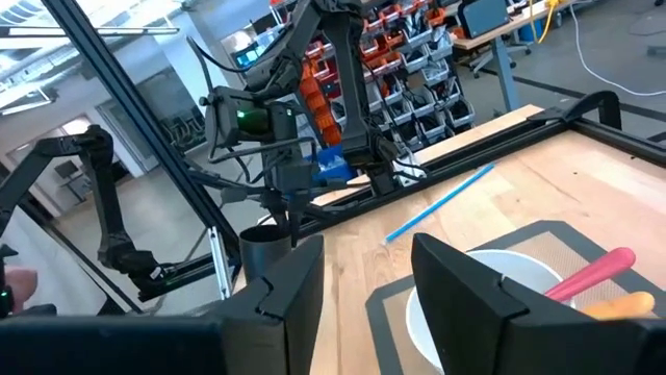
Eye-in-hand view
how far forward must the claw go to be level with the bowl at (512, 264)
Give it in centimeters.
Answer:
Looks like 21.0 cm.
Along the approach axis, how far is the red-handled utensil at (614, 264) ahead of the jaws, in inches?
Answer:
Still 5.1 in.
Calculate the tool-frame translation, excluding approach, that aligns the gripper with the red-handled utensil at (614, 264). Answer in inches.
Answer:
The alignment correction needed for the red-handled utensil at (614, 264) in gripper coordinates is 8.2 in right and 3.6 in down.
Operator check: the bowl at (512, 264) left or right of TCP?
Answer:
The answer is right.
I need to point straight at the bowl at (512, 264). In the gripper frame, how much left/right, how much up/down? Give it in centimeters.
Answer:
In the tool frame, pointing the fingers straight at the bowl at (512, 264) calls for a shift of 17.7 cm right and 14.3 cm down.
